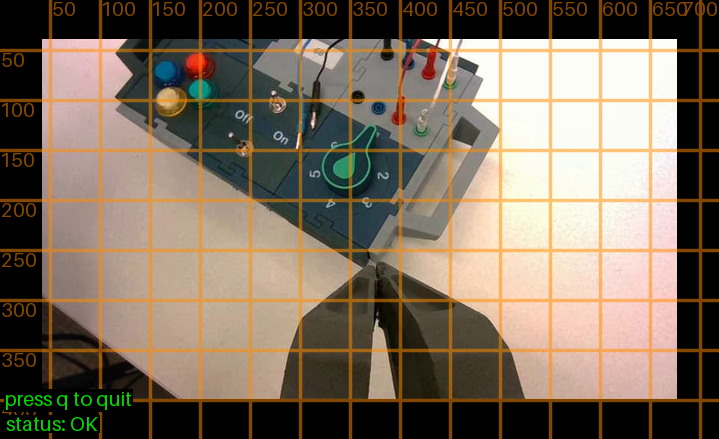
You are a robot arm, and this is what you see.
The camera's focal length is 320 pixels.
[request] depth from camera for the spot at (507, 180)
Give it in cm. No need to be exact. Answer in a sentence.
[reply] The camera is 37 centimeters from the spot at (507, 180).
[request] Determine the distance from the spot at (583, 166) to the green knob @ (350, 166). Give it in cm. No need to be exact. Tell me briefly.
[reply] Straight line: 28 centimeters.
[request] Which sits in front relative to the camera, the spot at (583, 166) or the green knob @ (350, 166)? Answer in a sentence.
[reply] The green knob @ (350, 166) is closer to the camera.
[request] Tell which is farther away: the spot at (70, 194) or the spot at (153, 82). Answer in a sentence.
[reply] The spot at (70, 194) is the farther one.
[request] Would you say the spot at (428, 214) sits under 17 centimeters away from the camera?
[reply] No
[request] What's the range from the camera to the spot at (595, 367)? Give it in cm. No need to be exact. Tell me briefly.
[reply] Approximately 32 centimeters.
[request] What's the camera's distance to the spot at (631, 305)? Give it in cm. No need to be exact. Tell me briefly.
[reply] Around 33 centimeters.
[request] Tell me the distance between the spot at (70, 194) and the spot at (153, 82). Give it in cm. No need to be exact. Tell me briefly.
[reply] Around 21 centimeters, point to point.
